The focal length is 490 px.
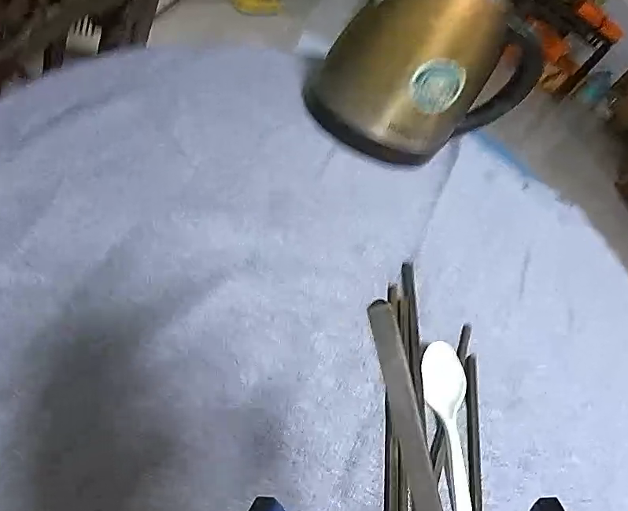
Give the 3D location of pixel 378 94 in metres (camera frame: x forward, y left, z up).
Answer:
(0.426, -0.052, 0.150)

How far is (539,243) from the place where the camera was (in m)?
0.51

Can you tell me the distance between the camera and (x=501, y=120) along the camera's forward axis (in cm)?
252.6

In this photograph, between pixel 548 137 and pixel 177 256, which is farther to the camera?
pixel 548 137

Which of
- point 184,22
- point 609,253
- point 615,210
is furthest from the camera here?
point 615,210

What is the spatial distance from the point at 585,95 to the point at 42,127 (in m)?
4.82

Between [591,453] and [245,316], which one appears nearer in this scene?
[245,316]

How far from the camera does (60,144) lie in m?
0.34

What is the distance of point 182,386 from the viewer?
25.2 cm

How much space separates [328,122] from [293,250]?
0.18 m

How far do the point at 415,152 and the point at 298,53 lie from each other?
230 mm

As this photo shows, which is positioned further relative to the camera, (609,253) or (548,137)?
(548,137)

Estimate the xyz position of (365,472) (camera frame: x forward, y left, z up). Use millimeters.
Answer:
(255, -28, -123)

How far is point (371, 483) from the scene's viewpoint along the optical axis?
251 millimetres

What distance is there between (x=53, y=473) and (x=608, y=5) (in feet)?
16.14

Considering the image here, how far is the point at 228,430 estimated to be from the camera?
0.802ft

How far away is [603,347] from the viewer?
43.5 cm

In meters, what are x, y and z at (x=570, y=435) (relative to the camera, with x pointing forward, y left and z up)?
(0.334, -0.210, -0.141)

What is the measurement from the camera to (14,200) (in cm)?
29.2

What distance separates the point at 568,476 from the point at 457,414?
0.12m

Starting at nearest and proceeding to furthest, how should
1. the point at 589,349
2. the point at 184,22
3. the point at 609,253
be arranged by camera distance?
the point at 589,349 < the point at 609,253 < the point at 184,22

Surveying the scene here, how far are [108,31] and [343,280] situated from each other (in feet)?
1.85

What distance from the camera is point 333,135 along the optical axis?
18.63 inches
